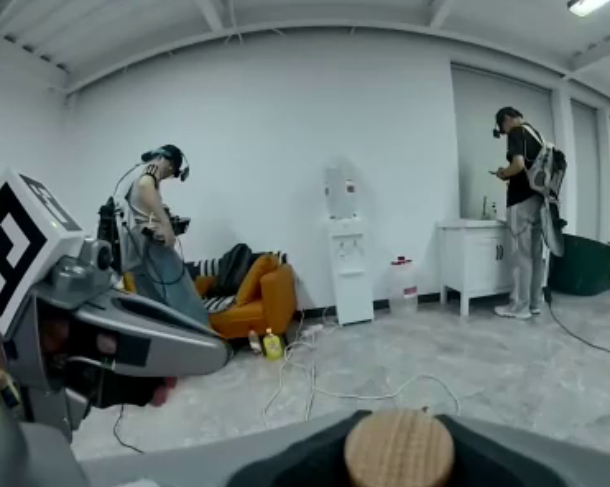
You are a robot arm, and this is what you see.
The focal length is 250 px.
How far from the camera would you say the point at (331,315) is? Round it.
2.4m
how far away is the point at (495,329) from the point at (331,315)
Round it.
1.5m
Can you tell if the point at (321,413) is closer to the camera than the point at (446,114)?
yes
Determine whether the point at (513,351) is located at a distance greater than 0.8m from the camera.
yes
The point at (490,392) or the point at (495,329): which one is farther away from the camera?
the point at (495,329)
